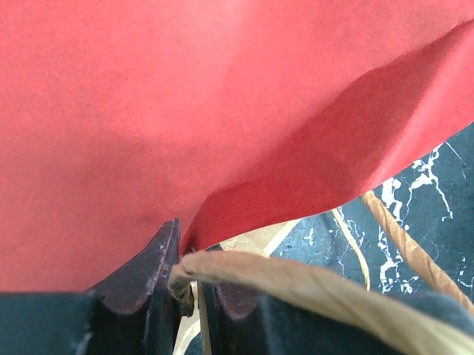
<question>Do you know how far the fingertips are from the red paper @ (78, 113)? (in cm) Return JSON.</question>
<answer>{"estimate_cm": 11.2}</answer>
